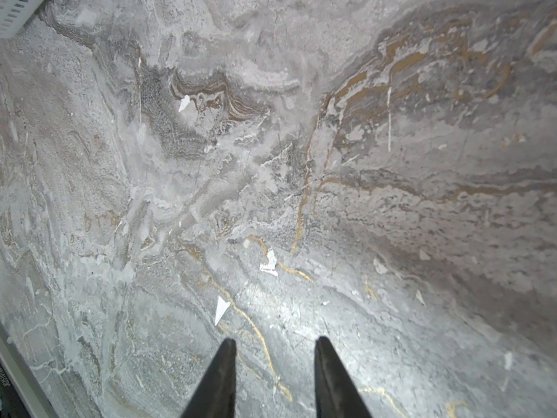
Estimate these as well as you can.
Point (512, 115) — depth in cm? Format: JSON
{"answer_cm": 10.5}
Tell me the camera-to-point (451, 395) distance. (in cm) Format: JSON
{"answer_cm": 12.2}
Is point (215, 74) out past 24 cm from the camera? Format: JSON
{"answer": false}
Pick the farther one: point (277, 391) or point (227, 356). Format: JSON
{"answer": "point (277, 391)"}
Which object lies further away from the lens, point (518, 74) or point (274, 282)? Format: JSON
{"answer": "point (274, 282)"}
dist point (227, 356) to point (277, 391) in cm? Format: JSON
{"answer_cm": 9.1}
